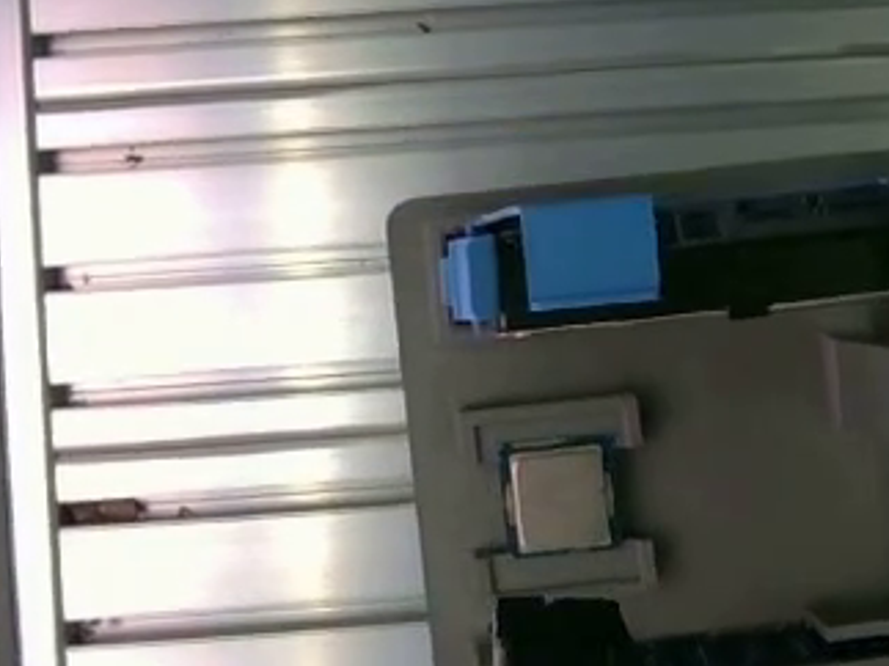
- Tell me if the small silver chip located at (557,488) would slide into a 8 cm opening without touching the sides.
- Yes.
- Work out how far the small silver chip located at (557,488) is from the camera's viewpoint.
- 35.0 cm.
